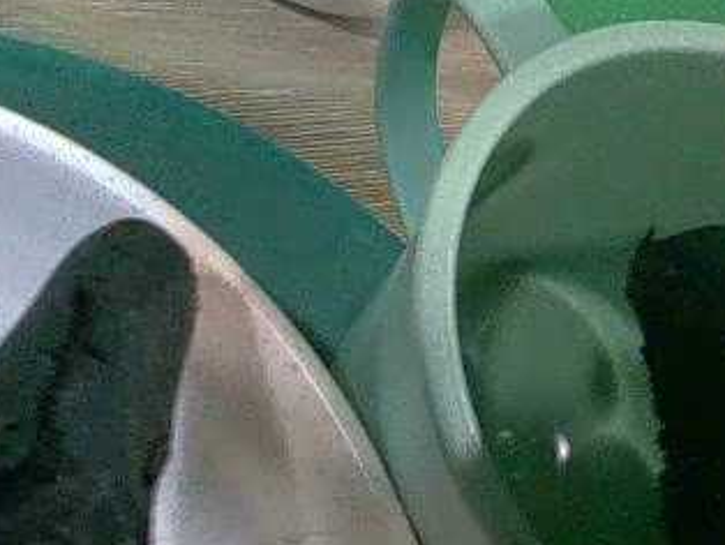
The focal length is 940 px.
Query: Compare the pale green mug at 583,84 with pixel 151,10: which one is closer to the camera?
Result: The pale green mug at 583,84.
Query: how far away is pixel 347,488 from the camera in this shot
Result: 11.3 cm.
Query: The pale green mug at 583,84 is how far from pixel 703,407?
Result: 4.1 cm.
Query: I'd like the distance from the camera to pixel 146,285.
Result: 10.5 cm.
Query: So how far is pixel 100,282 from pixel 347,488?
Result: 3.8 cm.
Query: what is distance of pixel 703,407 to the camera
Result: 9.0 cm.
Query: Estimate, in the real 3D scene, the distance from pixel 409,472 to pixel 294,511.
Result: 1.9 cm.
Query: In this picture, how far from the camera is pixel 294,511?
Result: 11.6 cm.
